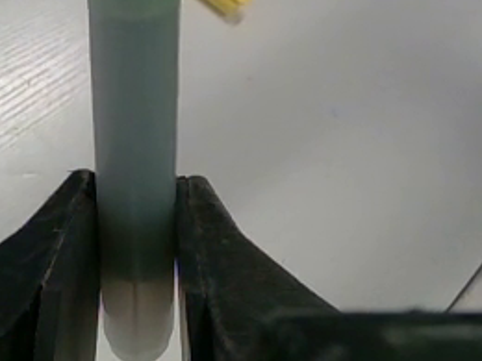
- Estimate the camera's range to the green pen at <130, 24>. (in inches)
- The depth is 4.0 inches.
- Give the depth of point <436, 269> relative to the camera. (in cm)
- Point <436, 269> sits about 49.7 centimetres away.
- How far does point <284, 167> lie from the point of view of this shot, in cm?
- 47.0 centimetres, roughly.
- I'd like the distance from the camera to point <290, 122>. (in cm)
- About 48.4 centimetres.
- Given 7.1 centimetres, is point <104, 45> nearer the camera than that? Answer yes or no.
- no
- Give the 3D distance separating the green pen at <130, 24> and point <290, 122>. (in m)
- Roughly 0.386 metres.
